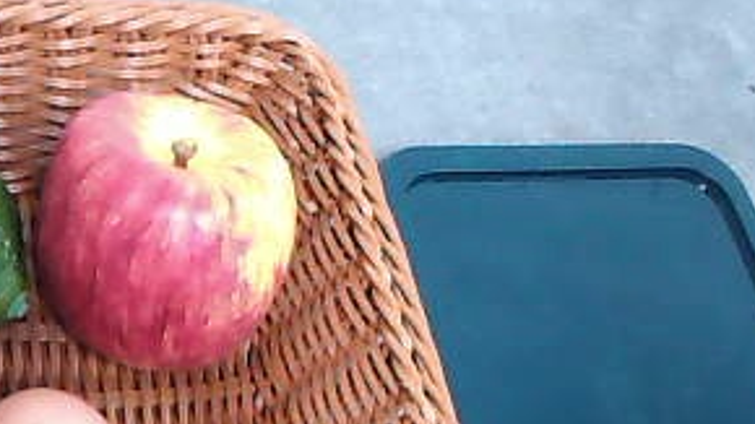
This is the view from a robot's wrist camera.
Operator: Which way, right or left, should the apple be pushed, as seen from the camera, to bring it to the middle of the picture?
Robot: Right
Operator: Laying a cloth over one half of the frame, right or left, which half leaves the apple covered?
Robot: Left
